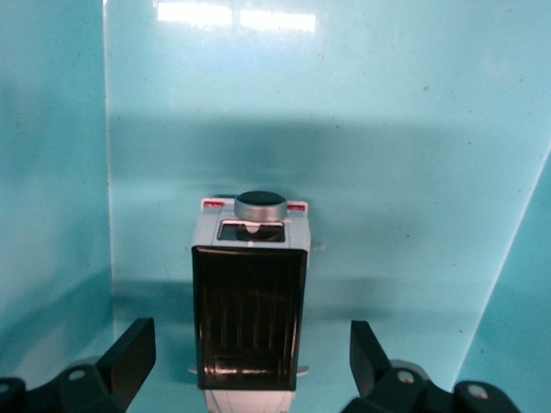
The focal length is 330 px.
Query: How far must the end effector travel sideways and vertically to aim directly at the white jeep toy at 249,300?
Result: Just 0.001 m left and 0.027 m up.
